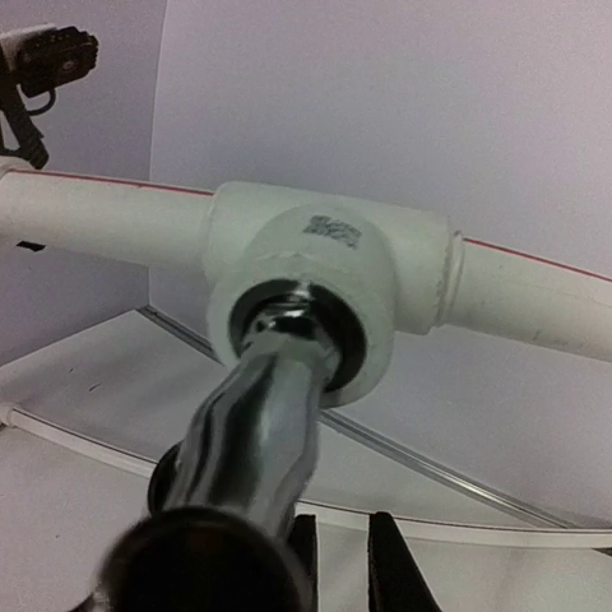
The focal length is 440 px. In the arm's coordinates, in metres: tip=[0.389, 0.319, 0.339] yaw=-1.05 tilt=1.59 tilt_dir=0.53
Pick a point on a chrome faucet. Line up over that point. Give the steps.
Chrome faucet: at (270, 408)
Spot straight below the gripper: below the image
Error right in the image: about -0.020 m
Error up in the image: about -0.013 m, after correcting for the viewing angle (in raw pixels, the point is above the landing spot)
Image right, in the arm's axes = (cos(yaw), sin(yaw)) = (cos(-1.05), sin(-1.05)) = (0.498, -0.867)
Image up, in the arm's axes = (-sin(yaw), cos(yaw)) = (0.867, 0.498)
Move = error right * image right + error up * image up = -0.020 * (0.498, -0.867) + (-0.013) * (0.867, 0.498) = (-0.021, 0.011) m
Goal = tip + move = (0.389, 0.319) + (-0.021, 0.011) = (0.368, 0.330) m
Distance to move = sqrt((-0.021)^2 + 0.011^2) = 0.024 m
Lined up already (within 0.02 m)? 0.024 >= 0.02, so no
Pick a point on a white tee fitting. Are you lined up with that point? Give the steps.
White tee fitting: at (328, 249)
Spot straight below the gripper: below the image
Error right in the image: about -0.016 m
Error up in the image: about 0.017 m
Image right, in the arm's axes = (cos(yaw), sin(yaw)) = (cos(-1.05), sin(-1.05)) = (0.498, -0.867)
Image up, in the arm's axes = (-sin(yaw), cos(yaw)) = (0.867, 0.498)
Move = error right * image right + error up * image up = -0.016 * (0.498, -0.867) + 0.017 * (0.867, 0.498) = (0.007, 0.022) m
Goal = tip + move = (0.389, 0.319) + (0.007, 0.022) = (0.396, 0.341) m
Distance to move = sqrt(0.007^2 + 0.022^2) = 0.023 m
Lined up (within 0.02 m)? 0.023 >= 0.02, so no
